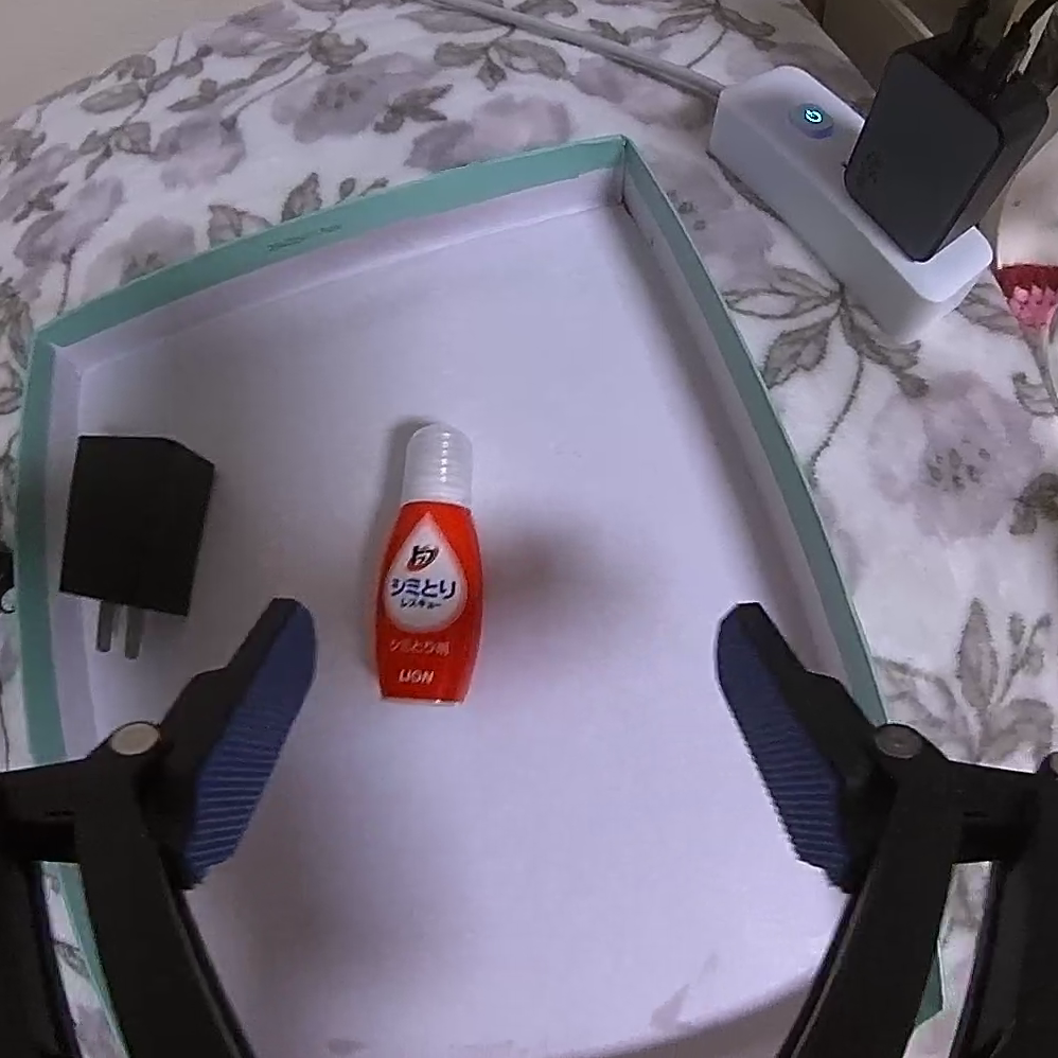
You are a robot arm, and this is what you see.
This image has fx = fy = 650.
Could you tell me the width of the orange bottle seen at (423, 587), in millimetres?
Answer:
27 millimetres
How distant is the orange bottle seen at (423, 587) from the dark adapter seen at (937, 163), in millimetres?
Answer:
186 millimetres
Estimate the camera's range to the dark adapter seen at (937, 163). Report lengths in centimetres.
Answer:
14.7 centimetres
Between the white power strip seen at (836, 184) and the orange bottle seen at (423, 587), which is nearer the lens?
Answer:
The orange bottle
